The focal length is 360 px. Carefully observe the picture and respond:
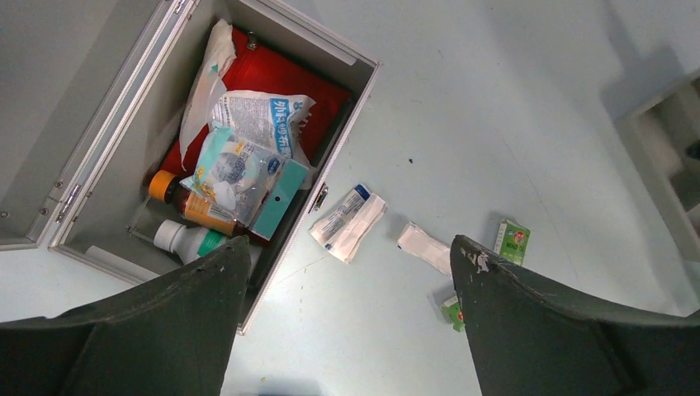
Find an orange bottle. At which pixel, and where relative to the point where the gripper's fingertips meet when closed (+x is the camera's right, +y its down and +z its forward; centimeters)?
(198, 207), offset (-14.5, -1.1, 18.8)

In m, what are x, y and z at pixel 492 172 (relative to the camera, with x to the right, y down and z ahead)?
(0.174, -0.033, 0.443)

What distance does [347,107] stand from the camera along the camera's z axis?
1.177 feet

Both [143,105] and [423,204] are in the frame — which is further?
[423,204]

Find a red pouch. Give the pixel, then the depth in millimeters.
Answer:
[281, 82], 351 millimeters

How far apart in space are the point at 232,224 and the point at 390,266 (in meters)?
0.188

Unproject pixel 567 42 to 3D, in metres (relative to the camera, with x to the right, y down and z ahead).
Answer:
(0.280, -0.204, 0.459)

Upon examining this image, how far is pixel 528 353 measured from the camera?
0.083m

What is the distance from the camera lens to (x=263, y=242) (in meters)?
0.362

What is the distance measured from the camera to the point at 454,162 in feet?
1.426

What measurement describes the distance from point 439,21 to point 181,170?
0.345m

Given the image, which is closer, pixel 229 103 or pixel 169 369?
pixel 169 369

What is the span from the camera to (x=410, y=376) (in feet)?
1.398

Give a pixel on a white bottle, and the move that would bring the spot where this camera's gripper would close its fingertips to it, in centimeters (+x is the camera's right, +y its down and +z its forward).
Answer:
[186, 239], offset (-16.2, 2.1, 19.8)

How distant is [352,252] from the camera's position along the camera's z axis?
0.408m

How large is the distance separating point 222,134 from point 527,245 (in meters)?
0.383

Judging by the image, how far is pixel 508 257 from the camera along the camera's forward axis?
0.426m

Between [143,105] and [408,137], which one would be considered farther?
[408,137]

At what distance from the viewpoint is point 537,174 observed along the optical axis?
452 millimetres

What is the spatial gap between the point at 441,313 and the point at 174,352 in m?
0.391
